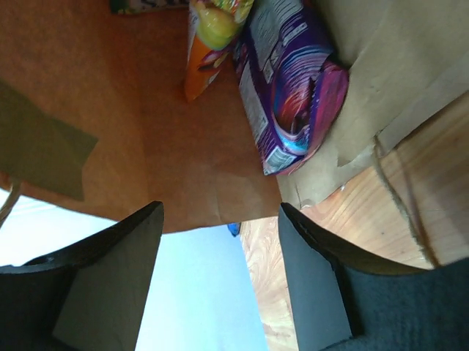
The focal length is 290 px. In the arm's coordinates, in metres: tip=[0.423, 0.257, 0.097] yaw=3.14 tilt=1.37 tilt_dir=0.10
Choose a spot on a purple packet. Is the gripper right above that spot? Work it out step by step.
Purple packet: pixel (292, 84)
Spot straight below the gripper: (365, 184)
Error right in the picture ≈ -0.062 m
Error up in the picture ≈ 0.025 m
Picture right, in the arm's axes = (cos(yaw), sin(yaw)) = (cos(3.14), sin(3.14)) = (-1.000, 0.002)
Picture up, in the arm's axes = (-sin(yaw), cos(yaw)) = (-0.002, -1.000)
Move = error right × picture right + error up × picture up = -0.062 × (-1.000, 0.002) + 0.025 × (-0.002, -1.000) = (0.062, -0.025) m
Target = tip + move = (0.423, 0.257) + (0.062, -0.025) = (0.485, 0.232) m
Distance to move = √(0.062² + (-0.025)²) = 0.067 m
Lined up (within 0.02 m)? 0.067 ≥ 0.02, so no
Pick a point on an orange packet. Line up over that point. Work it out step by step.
Orange packet: pixel (217, 21)
Spot straight below the gripper: (365, 184)
Error right in the picture ≈ -0.097 m
Error up in the picture ≈ 0.049 m
Picture right, in the arm's axes = (cos(yaw), sin(yaw)) = (cos(3.14), sin(3.14)) = (-1.000, 0.002)
Picture up, in the arm's axes = (-sin(yaw), cos(yaw)) = (-0.002, -1.000)
Move = error right × picture right + error up × picture up = -0.097 × (-1.000, 0.002) + 0.049 × (-0.002, -1.000) = (0.097, -0.049) m
Target = tip + move = (0.423, 0.257) + (0.097, -0.049) = (0.520, 0.208) m
Distance to move = √(0.097² + (-0.049)²) = 0.109 m
Already lined up (within 0.02 m)? 0.109 ≥ 0.02, so no
